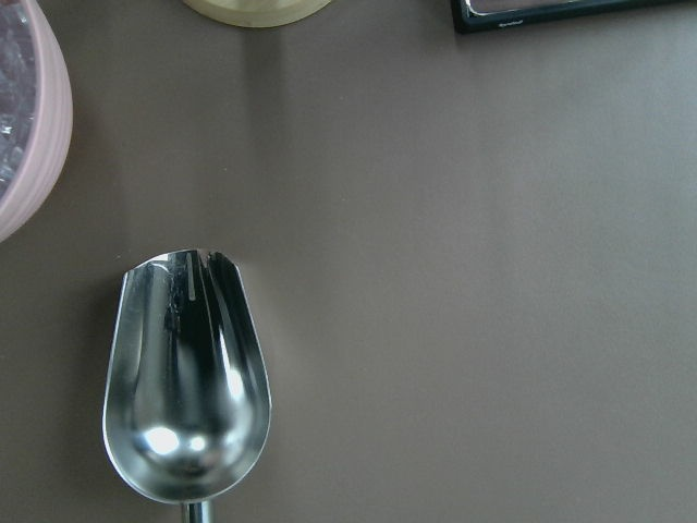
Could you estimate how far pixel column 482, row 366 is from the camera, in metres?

Maybe 0.342 metres.

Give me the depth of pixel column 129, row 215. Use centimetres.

It's about 32.7 centimetres away.

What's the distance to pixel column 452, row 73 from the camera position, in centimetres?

Its depth is about 33.6 centimetres.

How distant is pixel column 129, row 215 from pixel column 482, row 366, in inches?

About 10.1 inches apart.

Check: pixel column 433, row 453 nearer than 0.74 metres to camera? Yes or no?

yes

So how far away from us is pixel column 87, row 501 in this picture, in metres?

I'd say 0.330 metres.

